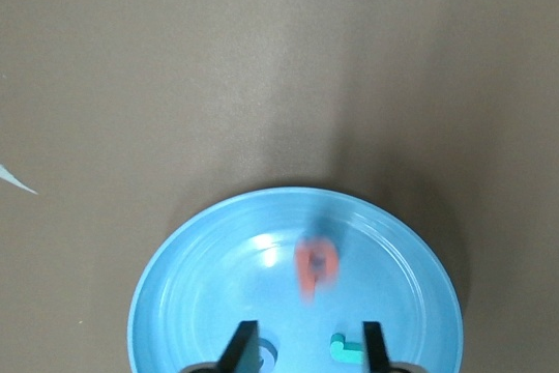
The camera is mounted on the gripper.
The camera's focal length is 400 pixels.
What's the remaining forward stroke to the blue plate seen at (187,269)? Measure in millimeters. 74 millimeters
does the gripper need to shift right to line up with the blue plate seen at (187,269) no
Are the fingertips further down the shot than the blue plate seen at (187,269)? yes
